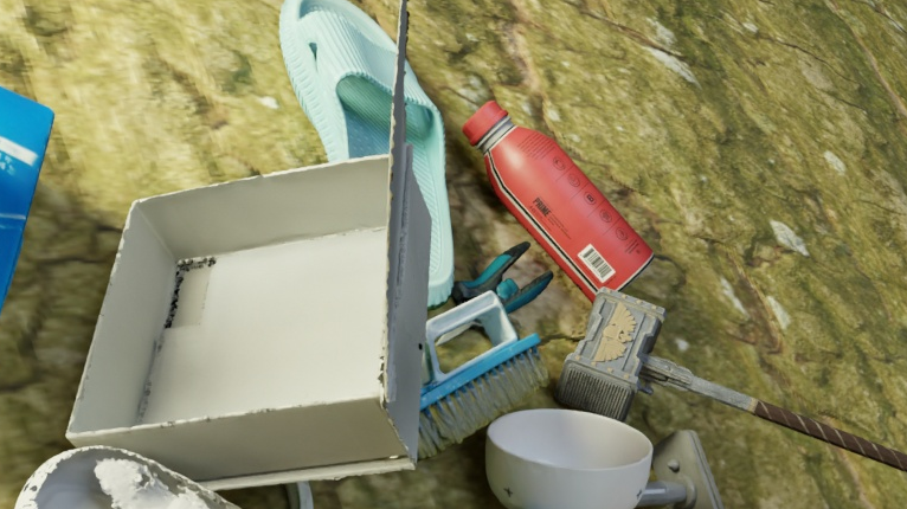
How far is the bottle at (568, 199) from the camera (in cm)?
84.8
